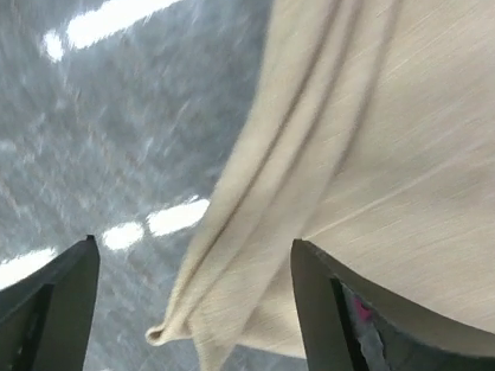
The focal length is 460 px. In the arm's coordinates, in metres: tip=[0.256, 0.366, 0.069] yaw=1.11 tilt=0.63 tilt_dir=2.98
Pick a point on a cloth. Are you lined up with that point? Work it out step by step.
Cloth: pixel (409, 141)
Going straight down, the gripper lands at: (213, 220)
Offset right in the image ≈ 0.069 m
Offset up in the image ≈ 0.033 m
Image right, in the arm's axes = (cos(yaw), sin(yaw)) = (cos(1.11), sin(1.11)) = (0.445, 0.896)
Image up, in the arm's axes = (-sin(yaw), cos(yaw)) = (-0.896, 0.445)
Move = offset right * image right + offset up * image up = 0.069 * (0.445, 0.896) + 0.033 * (-0.896, 0.445) = (0.001, 0.077) m
Target = tip + move = (0.256, 0.366) + (0.001, 0.077) = (0.257, 0.443) m
Distance to move = sqrt(0.001^2 + 0.077^2) = 0.077 m
Lined up (within 0.02 m)? 0.077 >= 0.02, so no
